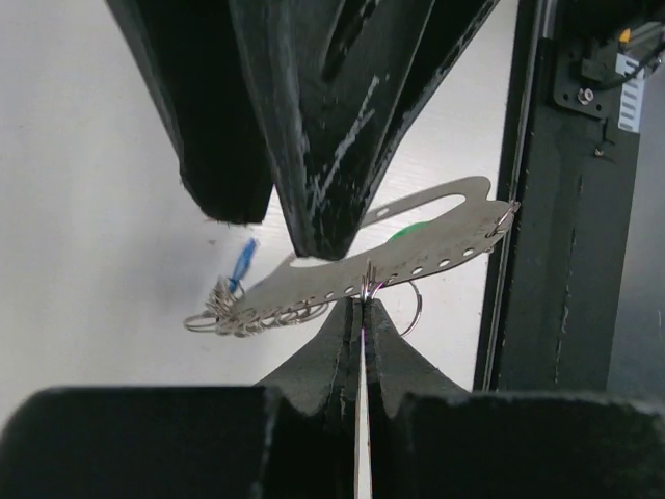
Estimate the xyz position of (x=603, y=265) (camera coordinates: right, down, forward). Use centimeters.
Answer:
(26.8, 1.6, 42.4)

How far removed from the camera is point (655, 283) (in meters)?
0.442

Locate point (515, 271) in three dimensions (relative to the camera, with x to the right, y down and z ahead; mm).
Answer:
(169, 20, 402)

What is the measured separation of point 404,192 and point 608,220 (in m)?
0.220

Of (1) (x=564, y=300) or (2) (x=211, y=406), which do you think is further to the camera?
(1) (x=564, y=300)

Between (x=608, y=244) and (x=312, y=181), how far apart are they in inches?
17.35

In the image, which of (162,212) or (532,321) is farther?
(532,321)

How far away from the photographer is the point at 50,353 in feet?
1.027

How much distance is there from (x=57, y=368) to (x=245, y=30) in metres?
0.321

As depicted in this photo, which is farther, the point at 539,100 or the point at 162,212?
the point at 539,100

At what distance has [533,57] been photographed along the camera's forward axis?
0.408 m

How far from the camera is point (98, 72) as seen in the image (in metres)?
0.317

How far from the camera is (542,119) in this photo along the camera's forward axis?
0.406 meters

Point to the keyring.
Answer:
[420,305]

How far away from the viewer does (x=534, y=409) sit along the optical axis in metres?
0.031

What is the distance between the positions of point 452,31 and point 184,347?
0.300 meters

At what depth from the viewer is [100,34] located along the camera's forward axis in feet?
1.040

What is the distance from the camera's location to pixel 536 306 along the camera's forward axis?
406 millimetres
